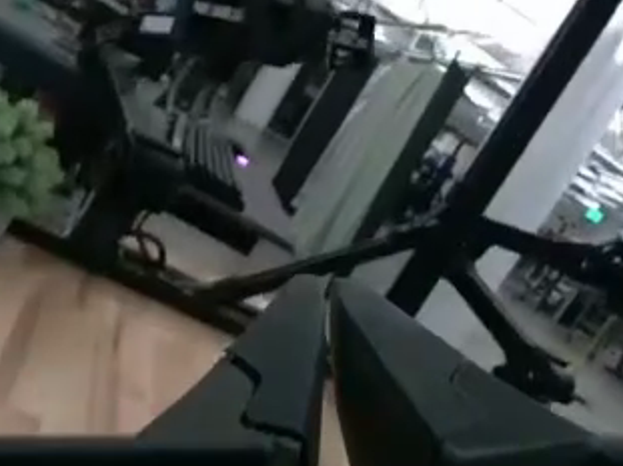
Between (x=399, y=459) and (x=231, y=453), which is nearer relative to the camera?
(x=231, y=453)

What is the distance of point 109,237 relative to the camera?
27.64 inches

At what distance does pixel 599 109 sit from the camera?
362.1 centimetres

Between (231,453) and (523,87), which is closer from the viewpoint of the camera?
(231,453)

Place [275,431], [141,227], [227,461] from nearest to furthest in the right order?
[227,461]
[275,431]
[141,227]

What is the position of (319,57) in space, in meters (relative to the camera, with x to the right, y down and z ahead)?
(0.006, -0.167, 0.604)

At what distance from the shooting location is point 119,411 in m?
0.505

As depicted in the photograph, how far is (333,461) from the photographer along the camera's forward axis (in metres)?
0.622

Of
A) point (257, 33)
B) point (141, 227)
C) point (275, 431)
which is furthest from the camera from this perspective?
point (141, 227)

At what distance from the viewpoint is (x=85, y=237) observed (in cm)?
69.5

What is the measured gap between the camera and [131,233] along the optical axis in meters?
0.739

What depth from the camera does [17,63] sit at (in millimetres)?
920

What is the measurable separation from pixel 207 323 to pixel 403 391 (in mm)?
691

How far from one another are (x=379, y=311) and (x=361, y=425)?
1.6 centimetres

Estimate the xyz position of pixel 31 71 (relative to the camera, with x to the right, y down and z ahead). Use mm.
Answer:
(-417, -241, 920)

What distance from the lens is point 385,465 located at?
7.6cm

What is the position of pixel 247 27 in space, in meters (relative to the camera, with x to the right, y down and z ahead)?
(-0.056, -0.179, 0.548)

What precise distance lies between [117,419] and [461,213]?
427 millimetres

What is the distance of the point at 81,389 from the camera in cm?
50.1

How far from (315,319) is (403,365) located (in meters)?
0.017

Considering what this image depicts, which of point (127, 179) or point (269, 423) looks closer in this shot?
point (269, 423)
